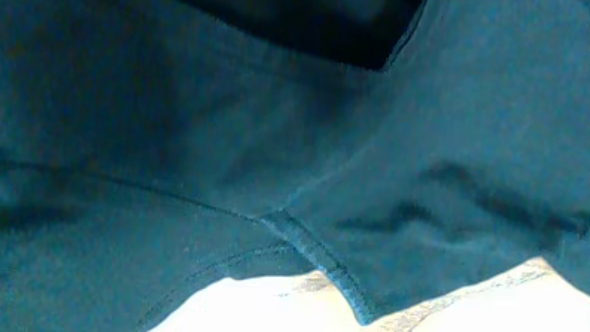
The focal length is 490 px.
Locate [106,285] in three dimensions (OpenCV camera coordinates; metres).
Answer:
(-0.058, 0.037, 0.147)

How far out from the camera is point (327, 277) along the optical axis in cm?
18.0

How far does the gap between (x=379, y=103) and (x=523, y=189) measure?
8.4cm

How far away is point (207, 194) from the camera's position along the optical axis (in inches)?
5.96

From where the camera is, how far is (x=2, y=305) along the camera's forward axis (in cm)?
14.0

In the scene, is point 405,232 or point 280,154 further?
point 405,232

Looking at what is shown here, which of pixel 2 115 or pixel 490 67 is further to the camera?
pixel 490 67

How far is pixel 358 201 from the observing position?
17.4 centimetres

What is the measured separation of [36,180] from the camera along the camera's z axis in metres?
0.14

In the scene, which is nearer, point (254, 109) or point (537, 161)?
point (254, 109)

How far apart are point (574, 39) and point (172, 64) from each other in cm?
15.2

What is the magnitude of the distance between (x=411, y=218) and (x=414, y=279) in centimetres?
2.8

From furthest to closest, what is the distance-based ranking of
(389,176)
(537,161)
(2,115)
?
(537,161), (389,176), (2,115)

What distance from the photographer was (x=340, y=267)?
6.97 inches

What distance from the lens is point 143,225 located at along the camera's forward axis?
0.480 feet

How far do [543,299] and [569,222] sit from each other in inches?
1.67

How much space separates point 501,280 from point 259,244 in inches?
4.74

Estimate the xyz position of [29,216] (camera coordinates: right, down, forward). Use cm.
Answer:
(-7.5, 1.4, 13.6)

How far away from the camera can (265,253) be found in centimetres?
16.8

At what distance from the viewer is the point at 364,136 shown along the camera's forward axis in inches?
6.50

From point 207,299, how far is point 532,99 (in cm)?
14.6

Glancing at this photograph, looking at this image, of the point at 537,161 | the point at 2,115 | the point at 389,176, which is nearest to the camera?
the point at 2,115

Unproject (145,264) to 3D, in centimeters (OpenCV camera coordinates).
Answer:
(-4.7, 3.1, 15.0)
